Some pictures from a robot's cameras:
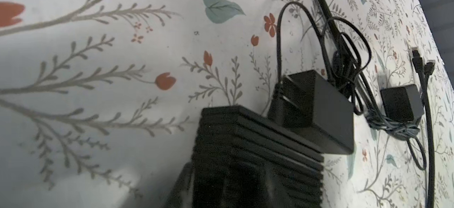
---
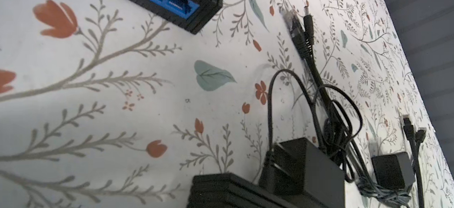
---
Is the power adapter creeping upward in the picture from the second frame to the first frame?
yes
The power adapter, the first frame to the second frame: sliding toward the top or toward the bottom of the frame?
toward the bottom
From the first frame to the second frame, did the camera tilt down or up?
up
